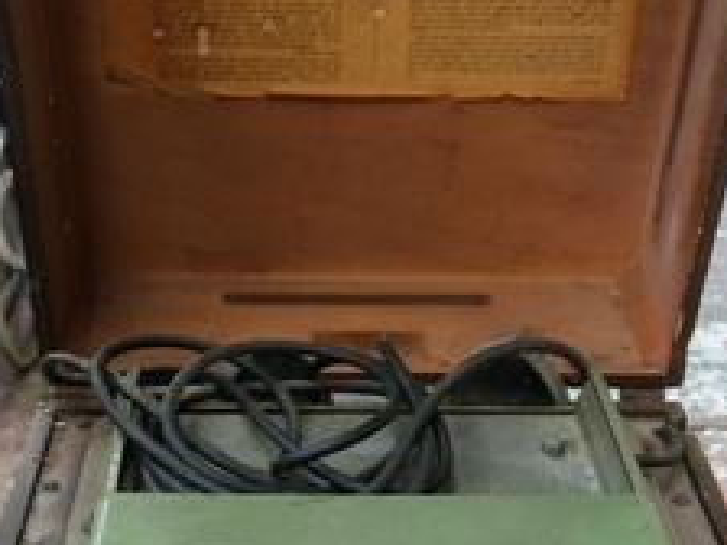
How far away from the viewer does the coiled black cable sit, in cm? Tell me briefly.
Answer:
Roughly 93.7 centimetres.
Figure out the length of the coiled black cable. Use cm. Tell me briefly.
Answer:
About 24.5 centimetres.
